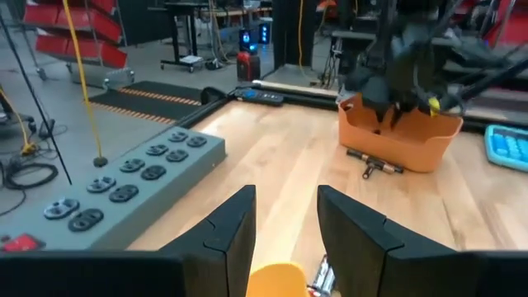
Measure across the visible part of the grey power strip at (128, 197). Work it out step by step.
Actual size: about 27.3 cm
Opposite edges: (43, 241), (225, 149)
Size in pixels = sqrt((225 - 43)^2 + (241 - 149)^2) = 204 px
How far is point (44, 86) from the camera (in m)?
3.395
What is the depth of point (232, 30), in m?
4.570
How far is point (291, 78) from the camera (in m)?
3.434
